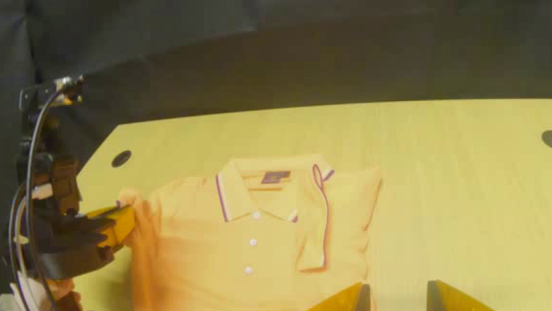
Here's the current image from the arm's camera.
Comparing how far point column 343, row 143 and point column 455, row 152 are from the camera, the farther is point column 343, row 143.
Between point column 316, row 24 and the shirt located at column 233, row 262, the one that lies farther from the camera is point column 316, row 24.
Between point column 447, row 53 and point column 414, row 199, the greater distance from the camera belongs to point column 447, row 53.
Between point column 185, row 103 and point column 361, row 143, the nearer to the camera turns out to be point column 361, row 143.
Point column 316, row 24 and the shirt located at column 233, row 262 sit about 46 cm from each other.
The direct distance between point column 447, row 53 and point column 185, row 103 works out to 60 cm.
